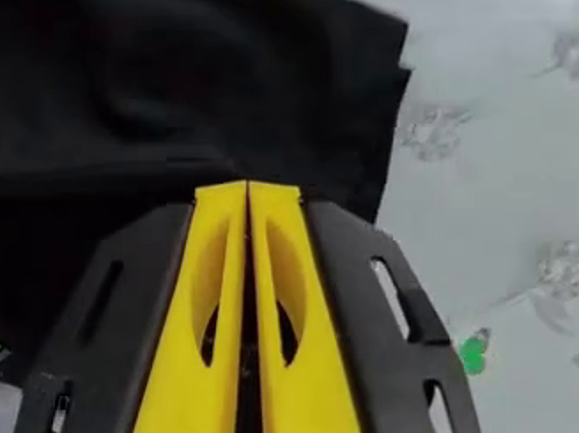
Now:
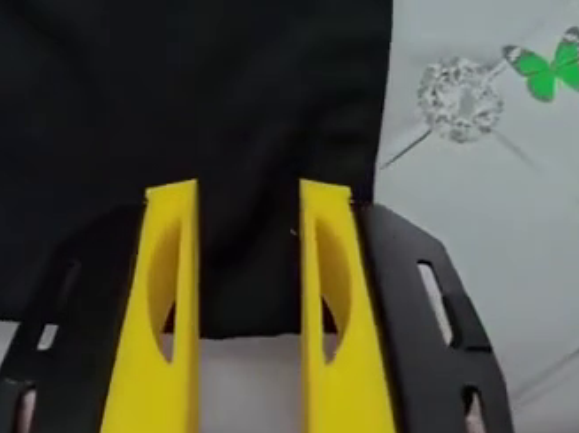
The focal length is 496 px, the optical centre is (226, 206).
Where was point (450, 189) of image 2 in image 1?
hidden
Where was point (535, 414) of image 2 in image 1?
out of view
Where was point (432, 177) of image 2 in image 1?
hidden
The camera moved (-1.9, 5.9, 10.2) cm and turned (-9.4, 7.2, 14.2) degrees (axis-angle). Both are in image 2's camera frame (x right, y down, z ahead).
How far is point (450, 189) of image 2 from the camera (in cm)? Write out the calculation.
Same point in image 1: hidden, so can't triangulate
Depth ≈ 16.0 cm
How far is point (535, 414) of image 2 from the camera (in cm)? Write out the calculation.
Same point in image 1: out of view, so can't triangulate
Depth ≈ 15.6 cm
